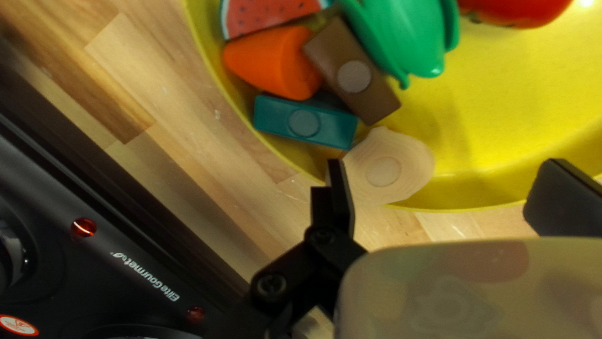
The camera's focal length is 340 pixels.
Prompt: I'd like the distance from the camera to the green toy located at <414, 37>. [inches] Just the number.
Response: 5.4

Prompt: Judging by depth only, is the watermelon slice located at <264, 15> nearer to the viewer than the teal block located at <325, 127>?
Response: yes

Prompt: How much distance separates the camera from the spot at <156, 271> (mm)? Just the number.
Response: 213

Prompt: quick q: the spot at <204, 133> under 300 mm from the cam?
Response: yes

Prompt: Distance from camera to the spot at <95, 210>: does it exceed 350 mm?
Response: no

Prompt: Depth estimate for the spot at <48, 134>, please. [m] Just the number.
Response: 0.182

